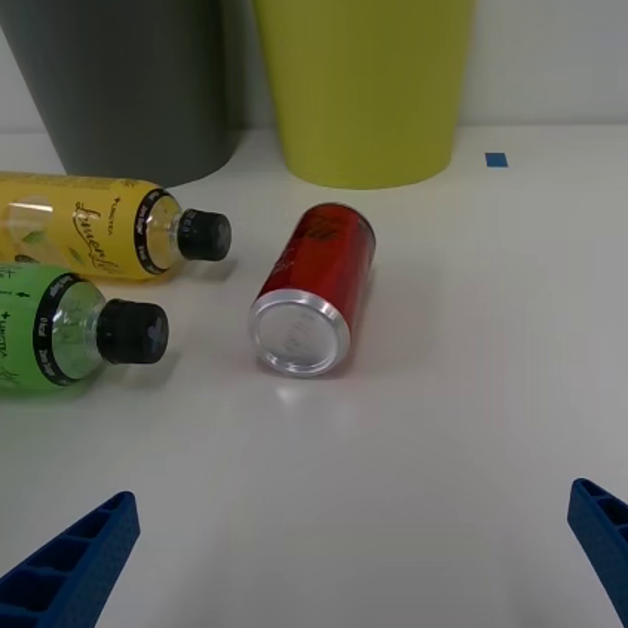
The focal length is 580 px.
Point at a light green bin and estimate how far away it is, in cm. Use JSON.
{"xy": [364, 14], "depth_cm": 40.8}
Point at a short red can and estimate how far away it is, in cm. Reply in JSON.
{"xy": [312, 290], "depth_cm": 27.5}
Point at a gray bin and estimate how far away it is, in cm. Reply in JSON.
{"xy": [120, 14], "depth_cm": 42.5}
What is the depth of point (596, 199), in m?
0.468
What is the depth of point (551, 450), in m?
0.258
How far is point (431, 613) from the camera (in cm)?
20.1
